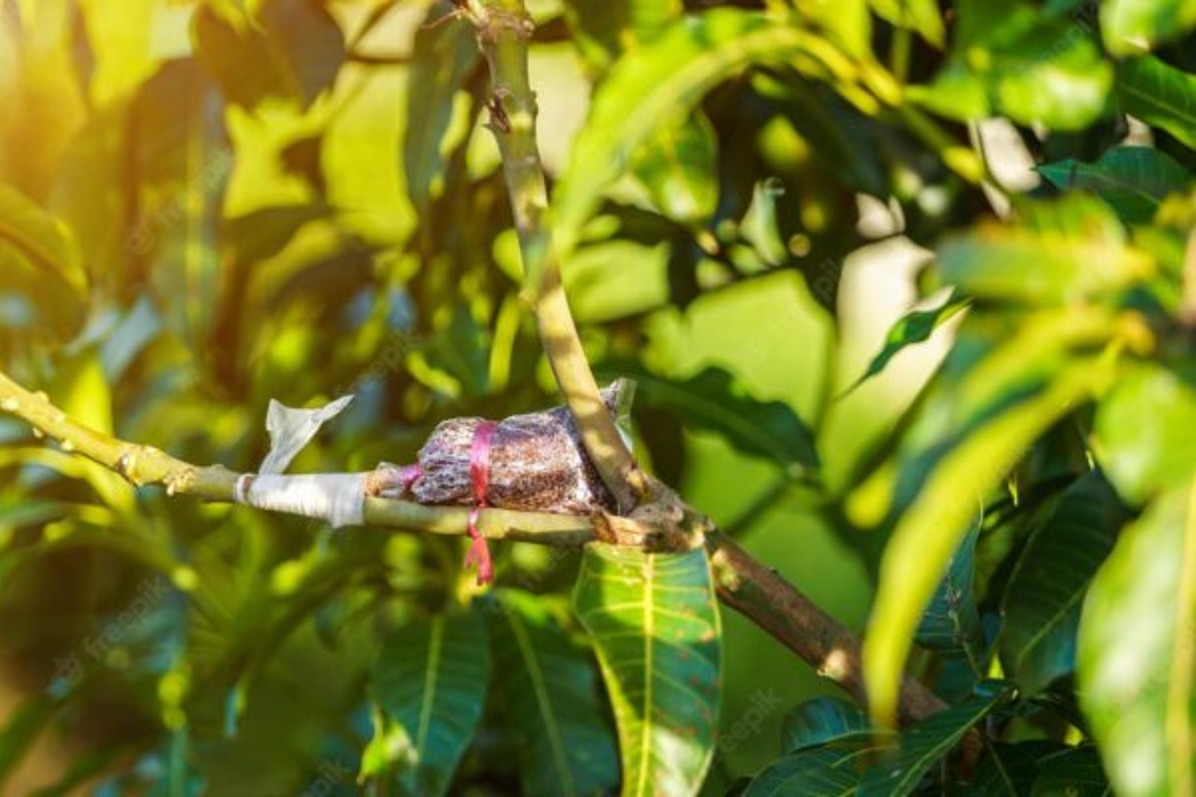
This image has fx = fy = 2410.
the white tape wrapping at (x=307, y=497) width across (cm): 1.9
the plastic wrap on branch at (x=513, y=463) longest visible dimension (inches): 4.5
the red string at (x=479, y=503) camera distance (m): 1.090
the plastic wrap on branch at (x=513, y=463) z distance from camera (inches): 43.1
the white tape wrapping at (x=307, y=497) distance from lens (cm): 108.9
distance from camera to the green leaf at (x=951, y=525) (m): 0.832
